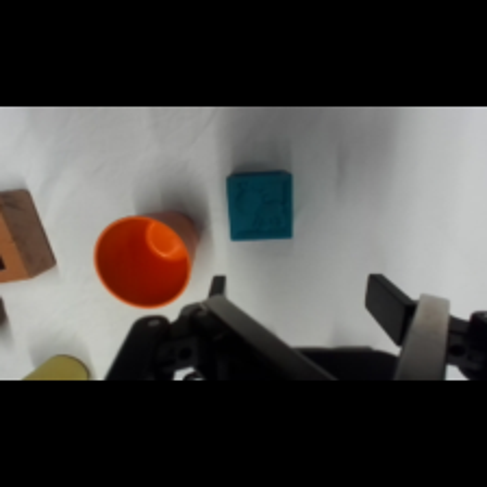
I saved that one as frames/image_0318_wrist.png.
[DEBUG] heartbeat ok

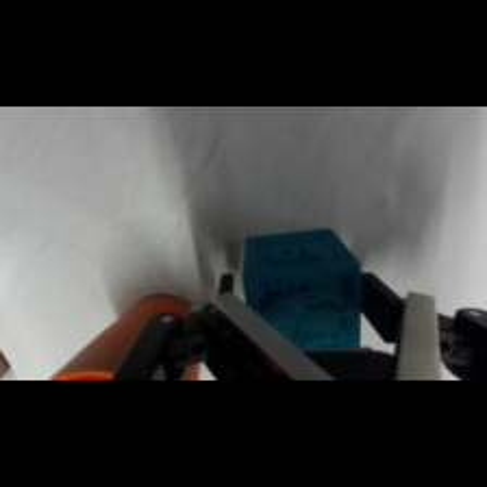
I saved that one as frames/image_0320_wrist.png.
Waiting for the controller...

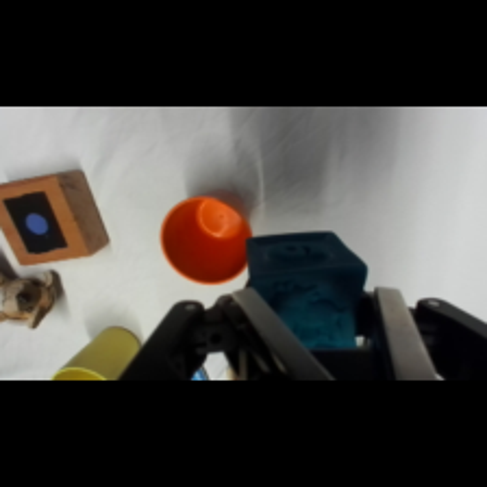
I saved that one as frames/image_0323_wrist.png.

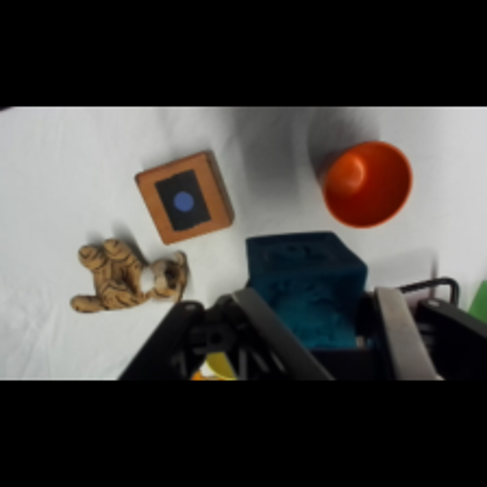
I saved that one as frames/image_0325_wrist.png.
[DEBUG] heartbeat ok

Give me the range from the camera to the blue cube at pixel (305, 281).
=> 12.1 centimetres
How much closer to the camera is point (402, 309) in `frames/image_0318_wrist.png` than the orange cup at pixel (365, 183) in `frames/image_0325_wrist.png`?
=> 18.3 centimetres
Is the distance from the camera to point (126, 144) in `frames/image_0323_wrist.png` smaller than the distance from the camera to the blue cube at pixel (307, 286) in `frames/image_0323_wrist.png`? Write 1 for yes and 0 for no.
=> 0
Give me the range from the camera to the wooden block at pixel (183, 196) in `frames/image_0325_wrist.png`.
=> 29.0 centimetres
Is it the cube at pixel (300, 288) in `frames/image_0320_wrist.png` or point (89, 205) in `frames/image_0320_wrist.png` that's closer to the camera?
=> the cube at pixel (300, 288) in `frames/image_0320_wrist.png`
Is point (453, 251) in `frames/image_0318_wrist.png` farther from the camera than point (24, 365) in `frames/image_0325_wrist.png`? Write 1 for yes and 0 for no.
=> 0
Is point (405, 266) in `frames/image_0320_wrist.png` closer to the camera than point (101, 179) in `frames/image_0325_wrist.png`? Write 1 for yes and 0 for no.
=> 1
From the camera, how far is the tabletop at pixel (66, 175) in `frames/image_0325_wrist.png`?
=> 32.6 centimetres
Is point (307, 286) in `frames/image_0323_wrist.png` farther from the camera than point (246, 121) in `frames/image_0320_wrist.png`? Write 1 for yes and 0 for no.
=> 0
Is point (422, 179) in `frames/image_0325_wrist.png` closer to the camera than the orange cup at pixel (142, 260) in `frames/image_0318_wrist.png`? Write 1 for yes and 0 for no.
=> 0
